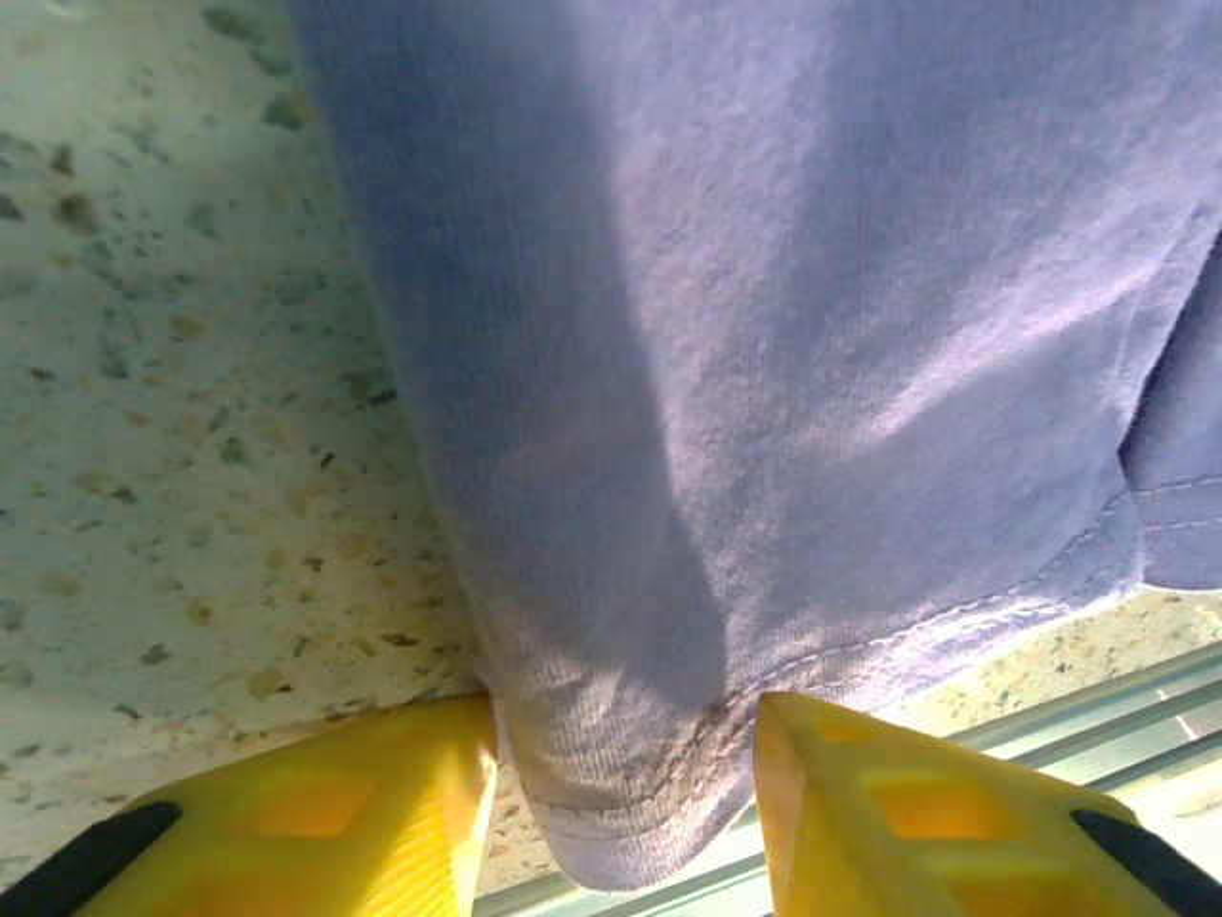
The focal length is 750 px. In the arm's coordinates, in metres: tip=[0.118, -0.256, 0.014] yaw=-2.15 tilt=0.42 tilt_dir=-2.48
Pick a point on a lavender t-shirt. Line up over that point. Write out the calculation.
Lavender t-shirt: at (764, 383)
Spot straight below the gripper: (621, 730)
Gap right in the image ≈ 0.014 m
Gap up in the image ≈ 0.046 m
Image right, in the arm's axes = (cos(yaw), sin(yaw)) = (cos(-2.15), sin(-2.15)) = (-0.547, -0.837)
Image up, in the arm's axes = (-sin(yaw), cos(yaw)) = (0.837, -0.547)
Move = gap right · image right + gap up · image up = 0.014 · (-0.547, -0.837) + 0.046 · (0.837, -0.547) = (0.031, -0.037) m
Goal = tip + move = (0.118, -0.256) + (0.031, -0.037) = (0.149, -0.293) m
Distance to move = √(0.031² + (-0.037)²) = 0.048 m
Already lined up (within 0.02 m)? 0.048 ≥ 0.02, so no
